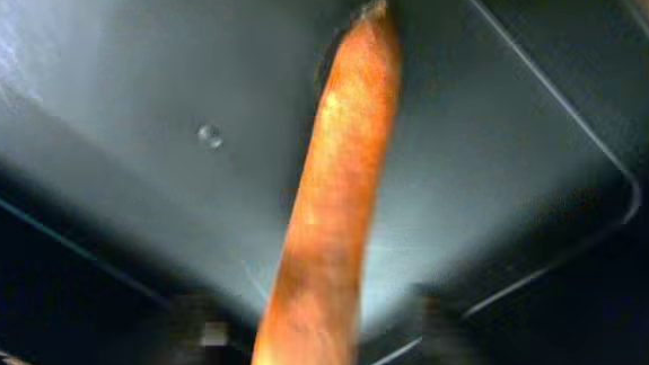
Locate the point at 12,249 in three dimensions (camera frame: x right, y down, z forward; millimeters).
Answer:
(-113, 24, 129)

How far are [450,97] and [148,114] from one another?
97 mm

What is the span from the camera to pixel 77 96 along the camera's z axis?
119 millimetres

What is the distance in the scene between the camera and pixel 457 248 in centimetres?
13.5

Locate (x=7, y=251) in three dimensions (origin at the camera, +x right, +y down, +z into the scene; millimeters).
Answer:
(-114, 25, 127)

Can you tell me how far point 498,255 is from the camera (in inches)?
5.33

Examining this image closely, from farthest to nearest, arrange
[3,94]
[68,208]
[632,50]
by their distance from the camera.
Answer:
1. [68,208]
2. [3,94]
3. [632,50]

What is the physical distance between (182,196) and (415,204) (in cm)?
8.5

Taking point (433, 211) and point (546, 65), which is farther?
point (433, 211)

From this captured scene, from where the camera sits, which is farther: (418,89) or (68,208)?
(68,208)

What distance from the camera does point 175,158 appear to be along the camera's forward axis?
12.8 centimetres

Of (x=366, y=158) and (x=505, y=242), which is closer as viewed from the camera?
(x=366, y=158)

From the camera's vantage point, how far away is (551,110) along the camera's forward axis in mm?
106

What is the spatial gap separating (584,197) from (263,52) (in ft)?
0.368

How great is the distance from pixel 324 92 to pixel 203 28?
0.040 m

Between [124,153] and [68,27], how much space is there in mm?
43

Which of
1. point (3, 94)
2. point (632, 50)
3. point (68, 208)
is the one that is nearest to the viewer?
point (632, 50)

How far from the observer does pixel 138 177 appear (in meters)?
0.132

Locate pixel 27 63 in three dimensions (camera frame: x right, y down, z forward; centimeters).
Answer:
(-9.6, -3.8, 11.4)

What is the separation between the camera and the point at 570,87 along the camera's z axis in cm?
10.3

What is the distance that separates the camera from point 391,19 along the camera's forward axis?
0.325 feet

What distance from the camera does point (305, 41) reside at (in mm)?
104

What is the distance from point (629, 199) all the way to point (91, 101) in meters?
0.180
